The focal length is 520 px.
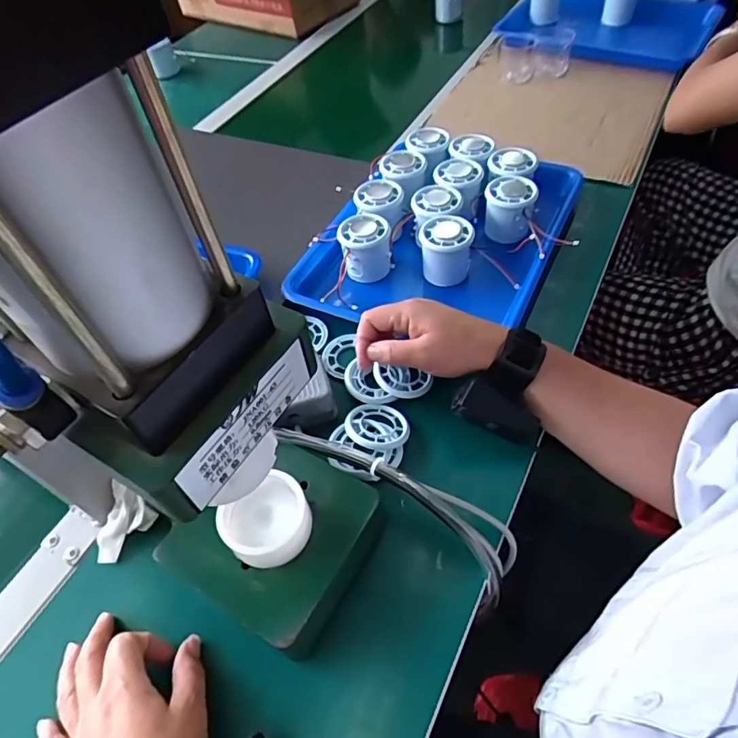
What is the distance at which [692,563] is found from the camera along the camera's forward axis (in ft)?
0.981

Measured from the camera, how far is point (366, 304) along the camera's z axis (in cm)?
62.3

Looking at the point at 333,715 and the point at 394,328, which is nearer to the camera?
the point at 333,715

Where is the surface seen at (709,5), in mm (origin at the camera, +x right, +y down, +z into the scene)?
(707, -755, 1082)

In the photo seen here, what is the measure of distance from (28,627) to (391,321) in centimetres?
36.8

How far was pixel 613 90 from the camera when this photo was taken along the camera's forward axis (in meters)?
0.882

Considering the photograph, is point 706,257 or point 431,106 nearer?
point 431,106

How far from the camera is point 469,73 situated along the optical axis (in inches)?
38.11

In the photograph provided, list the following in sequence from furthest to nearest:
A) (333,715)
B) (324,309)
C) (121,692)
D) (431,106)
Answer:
1. (431,106)
2. (324,309)
3. (333,715)
4. (121,692)

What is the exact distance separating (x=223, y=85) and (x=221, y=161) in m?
0.346

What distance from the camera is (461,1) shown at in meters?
1.140

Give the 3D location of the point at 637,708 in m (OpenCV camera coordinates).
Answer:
(0.140, 0.177, 0.271)

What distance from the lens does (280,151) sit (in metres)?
0.790

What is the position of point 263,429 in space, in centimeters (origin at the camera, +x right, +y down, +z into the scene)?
(-4.7, 2.7, 23.1)

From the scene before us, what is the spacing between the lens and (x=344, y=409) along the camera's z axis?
497 mm

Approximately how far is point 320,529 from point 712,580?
0.241m

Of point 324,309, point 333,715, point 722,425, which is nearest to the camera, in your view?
point 333,715

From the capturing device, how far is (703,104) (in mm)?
635

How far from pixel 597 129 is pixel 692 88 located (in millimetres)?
230

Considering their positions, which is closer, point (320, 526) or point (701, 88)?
point (320, 526)

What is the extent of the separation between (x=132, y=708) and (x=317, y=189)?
72.0 cm

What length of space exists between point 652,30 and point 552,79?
0.349m

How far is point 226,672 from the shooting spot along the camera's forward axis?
366mm
